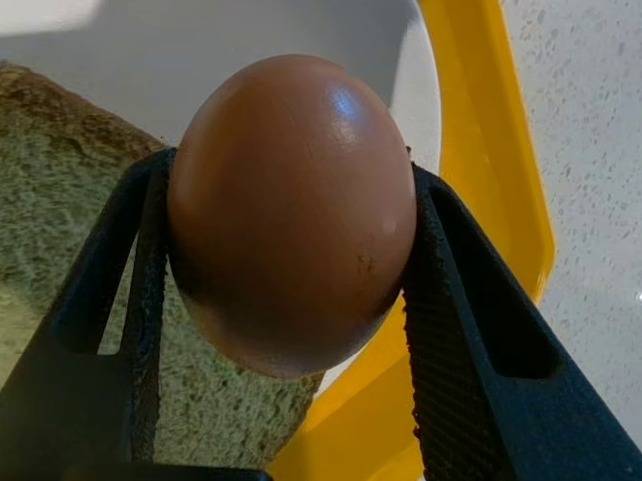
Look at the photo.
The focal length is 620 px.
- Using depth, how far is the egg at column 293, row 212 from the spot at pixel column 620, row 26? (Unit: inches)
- 9.1in.
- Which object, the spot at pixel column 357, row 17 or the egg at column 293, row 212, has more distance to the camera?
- The spot at pixel column 357, row 17.
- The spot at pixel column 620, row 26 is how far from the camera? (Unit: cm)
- 26.8cm.
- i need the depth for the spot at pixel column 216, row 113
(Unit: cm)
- 9.6cm.
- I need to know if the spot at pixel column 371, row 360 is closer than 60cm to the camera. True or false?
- True.
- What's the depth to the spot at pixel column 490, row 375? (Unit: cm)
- 8.0cm.
